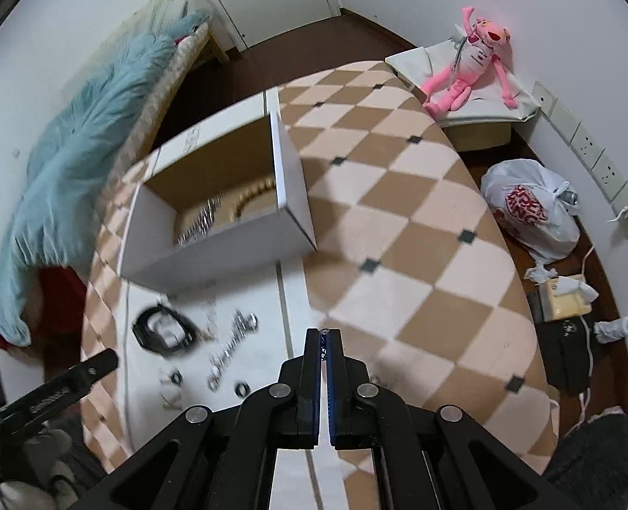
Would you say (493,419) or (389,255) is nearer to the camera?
(493,419)

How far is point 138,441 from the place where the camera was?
205 mm

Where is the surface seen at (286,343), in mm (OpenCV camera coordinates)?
(-22, 70, 206)

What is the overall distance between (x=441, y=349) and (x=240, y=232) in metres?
0.166

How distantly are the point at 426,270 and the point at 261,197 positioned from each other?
0.178 metres

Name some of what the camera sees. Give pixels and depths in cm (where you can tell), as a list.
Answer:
- black watch [163,328]: 25.3 cm
- white plastic bag [530,207]: 42.7 cm
- blue blanket [84,145]
- silver bracelet [233,346]
- pink plush toy [468,67]: 53.4 cm
- round checkered table [411,232]: 21.0 cm

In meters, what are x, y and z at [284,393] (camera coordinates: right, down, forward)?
(-0.009, 0.043, 0.076)

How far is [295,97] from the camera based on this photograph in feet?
1.146

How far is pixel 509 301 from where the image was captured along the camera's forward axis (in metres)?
0.161

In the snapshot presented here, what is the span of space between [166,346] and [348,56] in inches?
63.14

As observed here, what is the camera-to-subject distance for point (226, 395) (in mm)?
202

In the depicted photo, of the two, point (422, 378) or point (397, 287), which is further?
point (397, 287)

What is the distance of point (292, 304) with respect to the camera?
0.219 meters

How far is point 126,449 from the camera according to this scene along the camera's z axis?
0.204 meters

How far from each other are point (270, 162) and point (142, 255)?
0.170 m

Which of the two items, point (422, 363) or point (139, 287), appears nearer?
point (422, 363)

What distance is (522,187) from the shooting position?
0.461m

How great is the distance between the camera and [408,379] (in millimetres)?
167
